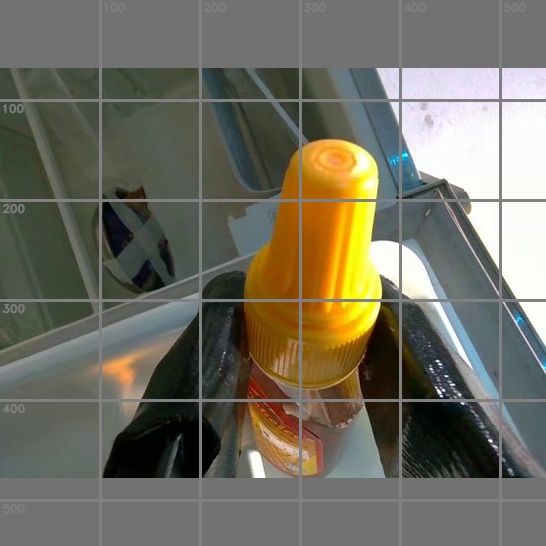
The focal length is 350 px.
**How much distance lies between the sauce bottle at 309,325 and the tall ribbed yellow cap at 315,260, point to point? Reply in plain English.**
Roughly 13 millimeters in a straight line.

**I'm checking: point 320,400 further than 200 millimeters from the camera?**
nope

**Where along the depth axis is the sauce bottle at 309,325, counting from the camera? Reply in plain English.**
Around 66 millimeters.

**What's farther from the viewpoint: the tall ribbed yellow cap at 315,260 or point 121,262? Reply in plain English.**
Point 121,262 is farther.

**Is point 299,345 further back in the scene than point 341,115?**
nope

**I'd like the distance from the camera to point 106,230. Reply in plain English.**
I'd estimate 400 millimeters.

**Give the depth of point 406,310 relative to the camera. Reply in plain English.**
Close to 71 millimeters.

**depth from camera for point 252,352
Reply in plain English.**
Somewhere near 78 millimeters.

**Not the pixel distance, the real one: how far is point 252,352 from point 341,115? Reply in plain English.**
Roughly 273 millimeters.

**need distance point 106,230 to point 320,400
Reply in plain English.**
Best guess: 380 millimeters.

